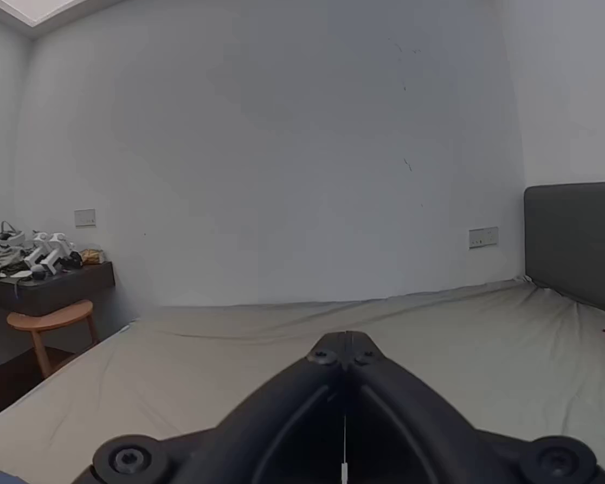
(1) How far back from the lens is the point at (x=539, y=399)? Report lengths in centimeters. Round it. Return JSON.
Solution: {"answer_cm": 54}
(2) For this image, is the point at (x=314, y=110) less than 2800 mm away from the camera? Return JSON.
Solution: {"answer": true}
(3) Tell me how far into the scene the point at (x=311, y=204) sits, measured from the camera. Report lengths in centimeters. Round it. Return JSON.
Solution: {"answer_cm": 144}
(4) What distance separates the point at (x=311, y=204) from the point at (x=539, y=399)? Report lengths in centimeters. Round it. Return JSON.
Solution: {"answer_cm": 119}
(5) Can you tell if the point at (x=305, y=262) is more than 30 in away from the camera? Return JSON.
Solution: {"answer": true}
